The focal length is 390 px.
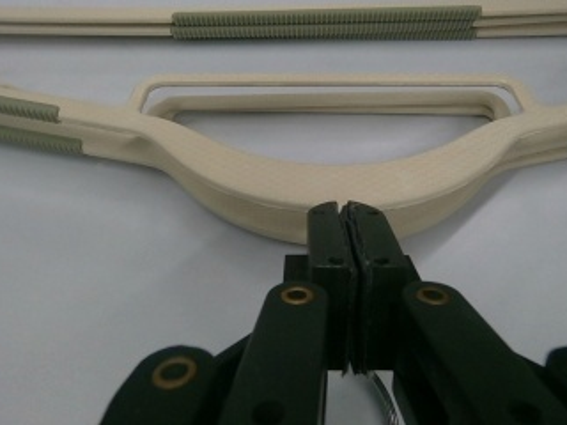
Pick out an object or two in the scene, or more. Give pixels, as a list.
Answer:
- hangers (282,190)

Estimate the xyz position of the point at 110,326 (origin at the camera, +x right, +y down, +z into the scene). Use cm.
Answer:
(-6.0, 4.0, 13.6)

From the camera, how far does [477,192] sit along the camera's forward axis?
150 mm

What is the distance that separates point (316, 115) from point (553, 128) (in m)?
0.10

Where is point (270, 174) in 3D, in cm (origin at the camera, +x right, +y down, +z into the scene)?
(-0.4, -1.1, 11.5)

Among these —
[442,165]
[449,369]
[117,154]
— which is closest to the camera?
[449,369]

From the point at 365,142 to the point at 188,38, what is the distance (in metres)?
0.11

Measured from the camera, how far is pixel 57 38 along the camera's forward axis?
8.14 inches

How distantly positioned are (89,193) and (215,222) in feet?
0.18

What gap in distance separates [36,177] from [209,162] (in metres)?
0.09

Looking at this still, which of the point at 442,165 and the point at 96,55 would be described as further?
the point at 96,55

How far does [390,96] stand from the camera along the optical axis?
170mm

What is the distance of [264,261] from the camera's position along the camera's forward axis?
14.1 centimetres

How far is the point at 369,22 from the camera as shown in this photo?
191 mm

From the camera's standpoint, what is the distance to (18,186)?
0.17m

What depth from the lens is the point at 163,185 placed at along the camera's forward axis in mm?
161

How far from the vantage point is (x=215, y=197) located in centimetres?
13.0

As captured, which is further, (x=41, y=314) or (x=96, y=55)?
(x=96, y=55)
